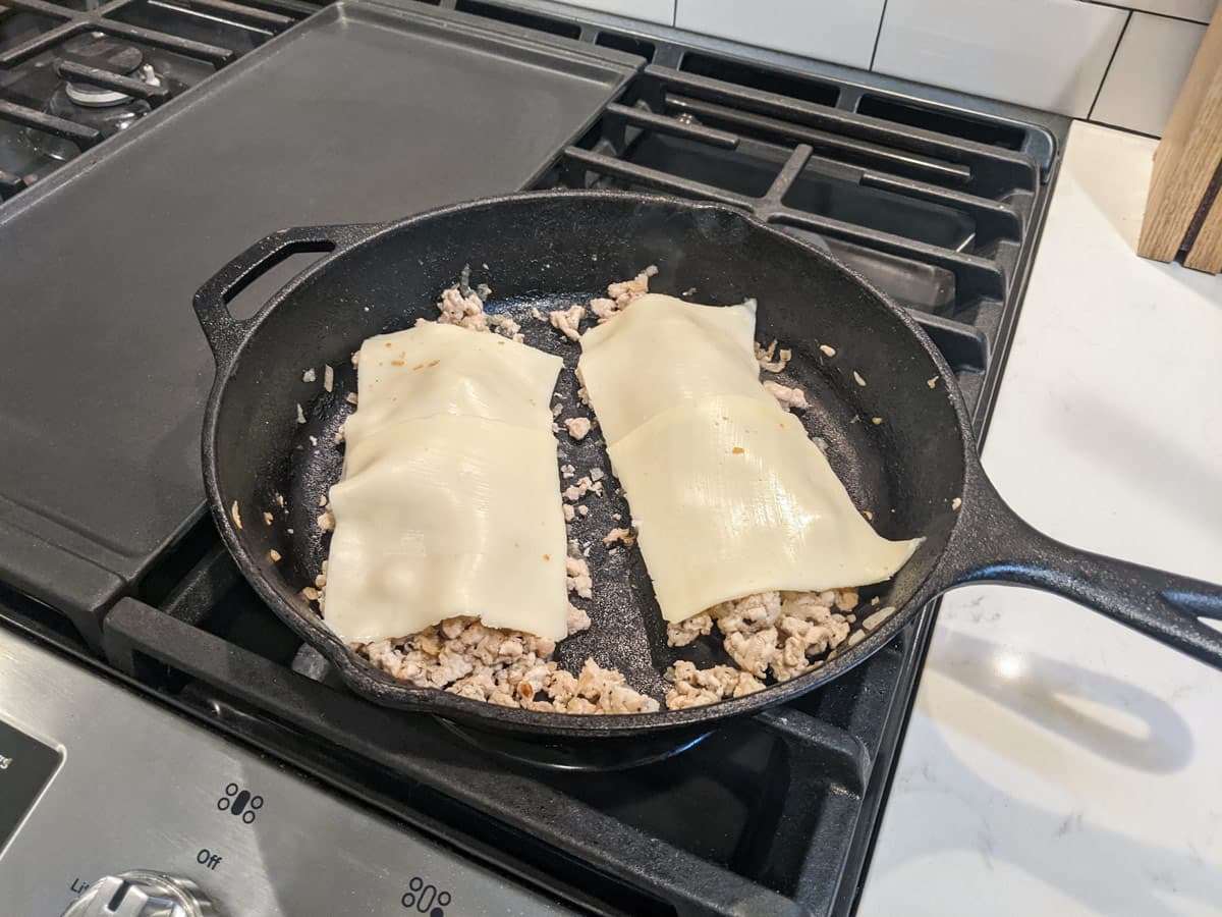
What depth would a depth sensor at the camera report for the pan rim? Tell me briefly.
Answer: Maybe 460 mm.
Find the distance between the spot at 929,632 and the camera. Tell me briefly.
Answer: Around 565 mm.
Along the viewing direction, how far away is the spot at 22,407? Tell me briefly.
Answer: Roughly 607 mm.
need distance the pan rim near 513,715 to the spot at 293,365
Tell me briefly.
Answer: Straight line: 269 mm.
